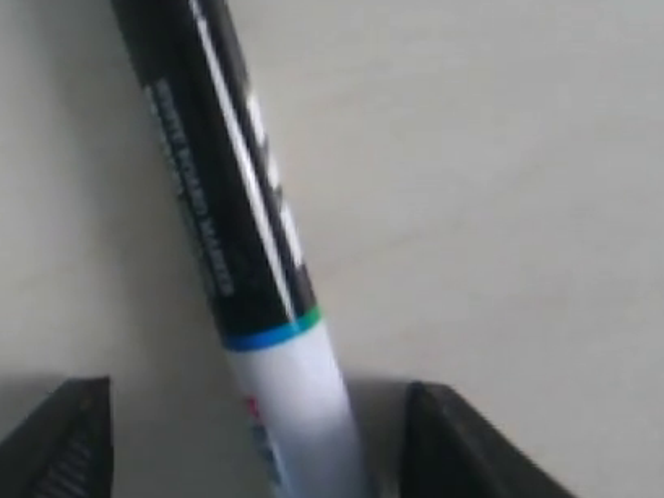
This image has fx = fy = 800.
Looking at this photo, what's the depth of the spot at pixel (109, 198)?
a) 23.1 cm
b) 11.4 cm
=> b
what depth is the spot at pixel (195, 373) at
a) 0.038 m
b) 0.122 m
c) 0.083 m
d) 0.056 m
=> b
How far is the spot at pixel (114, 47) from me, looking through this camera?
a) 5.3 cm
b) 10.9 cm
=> b
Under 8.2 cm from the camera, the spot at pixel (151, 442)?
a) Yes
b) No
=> b
